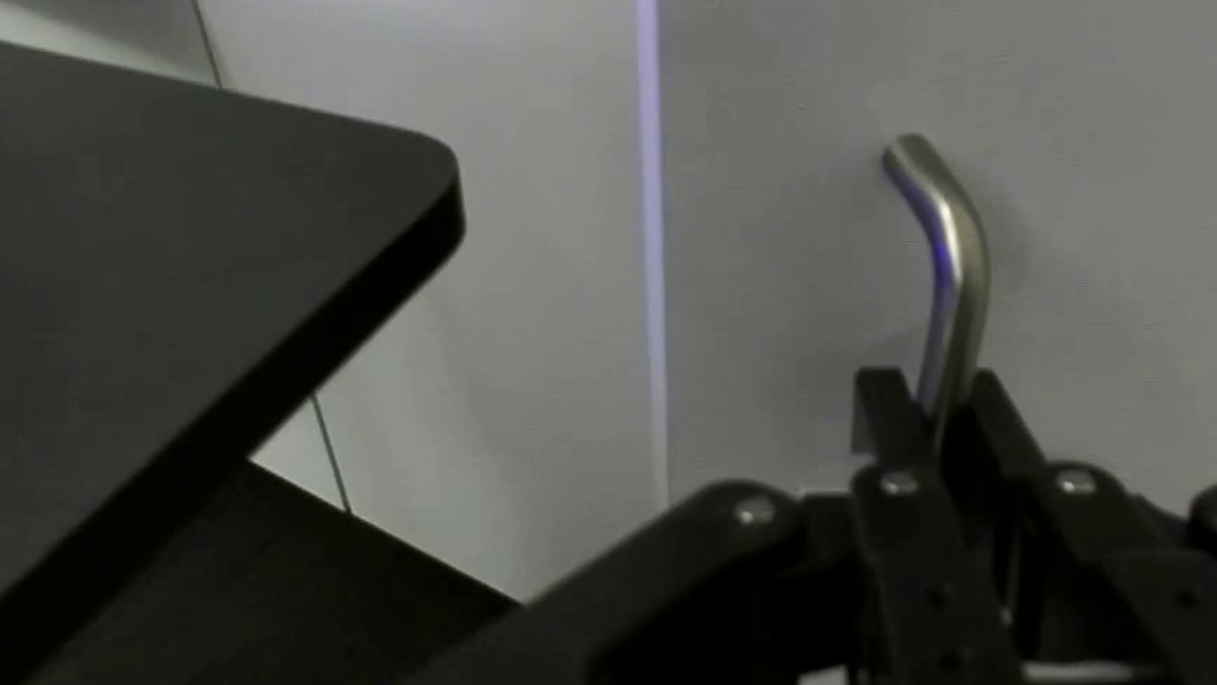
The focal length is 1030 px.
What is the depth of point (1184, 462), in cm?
18.1
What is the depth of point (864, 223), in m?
0.16
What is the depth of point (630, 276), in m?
0.62
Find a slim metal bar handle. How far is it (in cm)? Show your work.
Position in the image: (918, 170)
Edge pixels: (926, 140), (963, 402)
Span in the image = sqrt((963 - 926)**2 + (402 - 140)**2) = 265 px
True span ~ 3.9 cm
Depth = focal length * true span / span in the image = 1030 * 3.9 / 265 = 15.2 cm
